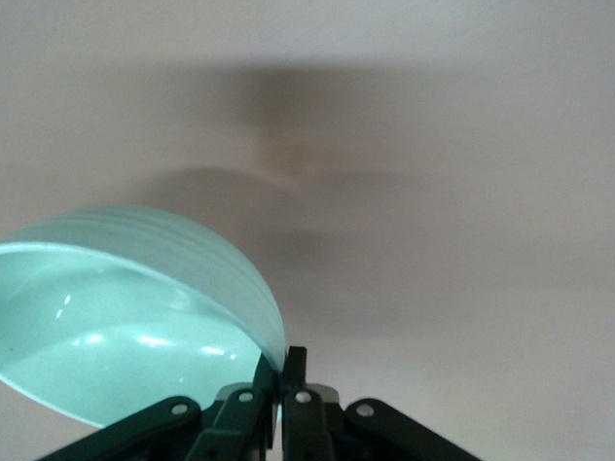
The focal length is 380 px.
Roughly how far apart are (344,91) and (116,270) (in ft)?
0.49

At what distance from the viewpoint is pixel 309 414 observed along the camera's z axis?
0.11 m

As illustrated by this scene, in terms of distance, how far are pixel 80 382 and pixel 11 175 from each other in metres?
0.15

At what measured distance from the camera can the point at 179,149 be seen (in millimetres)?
230

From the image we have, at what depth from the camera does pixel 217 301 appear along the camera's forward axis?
114 millimetres

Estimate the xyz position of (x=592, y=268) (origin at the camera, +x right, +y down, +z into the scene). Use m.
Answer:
(0.191, 0.026, 0.249)

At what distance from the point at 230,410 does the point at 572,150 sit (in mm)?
227

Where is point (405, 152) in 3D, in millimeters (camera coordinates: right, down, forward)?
(58, -46, 222)

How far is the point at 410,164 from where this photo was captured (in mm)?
225

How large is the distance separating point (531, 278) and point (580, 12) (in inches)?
6.27

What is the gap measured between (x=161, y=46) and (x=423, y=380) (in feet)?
0.99

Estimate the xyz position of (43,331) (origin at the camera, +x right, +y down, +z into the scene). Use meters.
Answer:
(-0.118, 0.045, 0.167)

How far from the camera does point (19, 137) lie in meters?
0.23

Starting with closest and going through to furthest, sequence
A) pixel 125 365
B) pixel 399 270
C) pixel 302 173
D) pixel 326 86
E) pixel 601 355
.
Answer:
pixel 125 365, pixel 326 86, pixel 302 173, pixel 399 270, pixel 601 355

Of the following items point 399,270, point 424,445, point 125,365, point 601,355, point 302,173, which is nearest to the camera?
point 424,445

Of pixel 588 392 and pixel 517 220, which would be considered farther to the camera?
pixel 588 392

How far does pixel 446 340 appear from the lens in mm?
286

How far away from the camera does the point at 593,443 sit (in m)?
0.33

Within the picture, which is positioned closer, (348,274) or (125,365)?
(125,365)

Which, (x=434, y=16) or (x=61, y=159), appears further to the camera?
(x=61, y=159)

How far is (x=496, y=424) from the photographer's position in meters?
0.33

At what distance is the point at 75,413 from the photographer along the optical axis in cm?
17.5

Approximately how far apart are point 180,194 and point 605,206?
0.874 feet
